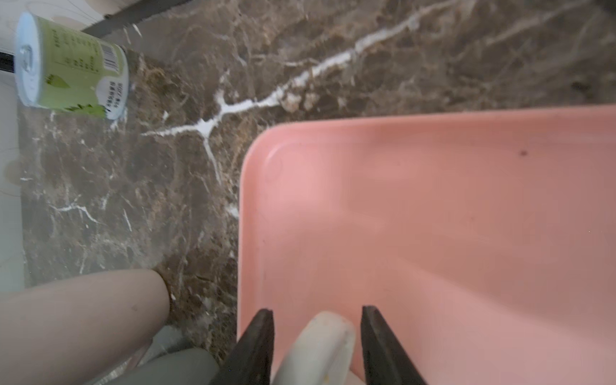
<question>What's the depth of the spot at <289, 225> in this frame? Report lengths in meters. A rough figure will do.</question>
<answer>0.15</answer>
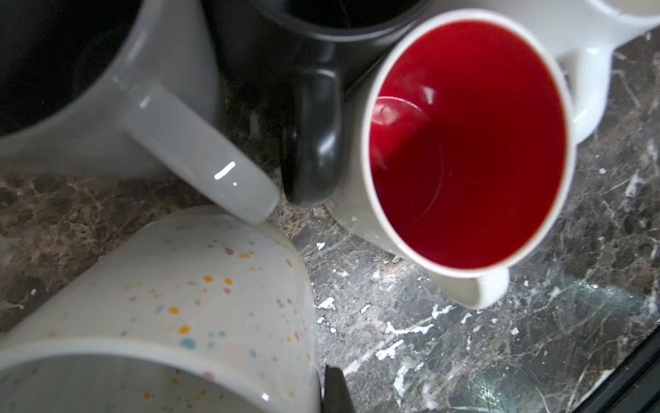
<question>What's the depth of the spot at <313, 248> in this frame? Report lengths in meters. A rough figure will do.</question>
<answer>0.18</answer>
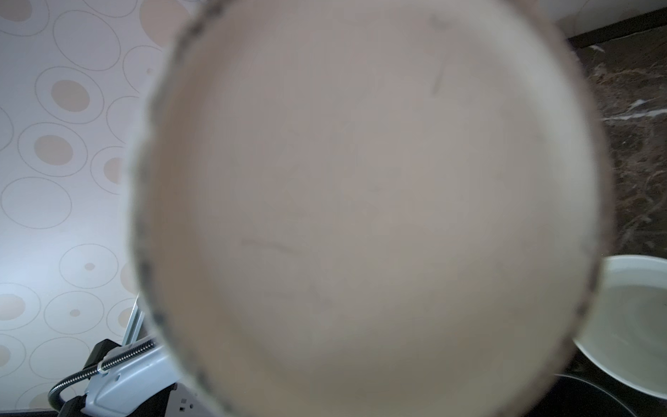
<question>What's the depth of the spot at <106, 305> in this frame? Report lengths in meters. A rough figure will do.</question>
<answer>0.58</answer>
